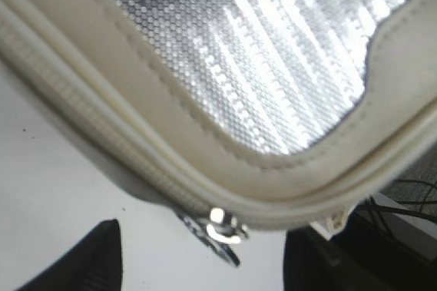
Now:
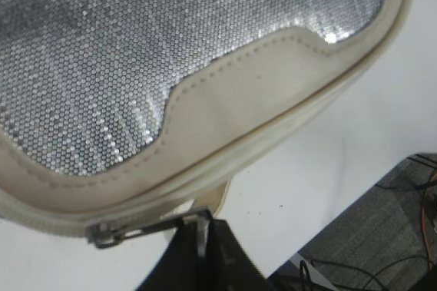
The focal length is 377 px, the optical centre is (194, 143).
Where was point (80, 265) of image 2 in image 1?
[149, 238]
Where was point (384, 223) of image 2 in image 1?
out of view
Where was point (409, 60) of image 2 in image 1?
out of view
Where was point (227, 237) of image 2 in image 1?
on the gripper
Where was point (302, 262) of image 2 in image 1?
hidden
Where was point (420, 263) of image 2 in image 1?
out of view
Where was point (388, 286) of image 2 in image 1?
out of view
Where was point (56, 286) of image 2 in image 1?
[130, 263]
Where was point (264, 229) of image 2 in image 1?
hidden
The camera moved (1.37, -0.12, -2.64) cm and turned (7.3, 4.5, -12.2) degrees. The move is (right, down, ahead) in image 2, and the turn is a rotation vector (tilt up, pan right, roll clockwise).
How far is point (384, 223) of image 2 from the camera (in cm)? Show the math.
Same point in image 1: out of view, so can't triangulate
Estimated depth ≈ 141.0 cm
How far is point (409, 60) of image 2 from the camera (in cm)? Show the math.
Same point in image 1: out of view, so can't triangulate
Estimated depth ≈ 33.9 cm
